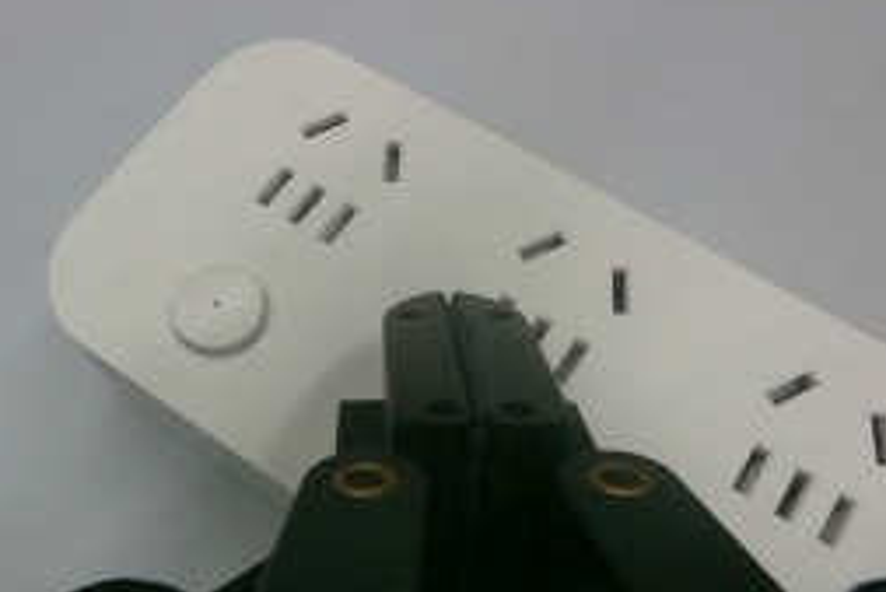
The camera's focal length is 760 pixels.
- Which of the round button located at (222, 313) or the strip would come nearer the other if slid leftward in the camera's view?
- the strip
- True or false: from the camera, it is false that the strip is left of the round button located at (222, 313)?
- true
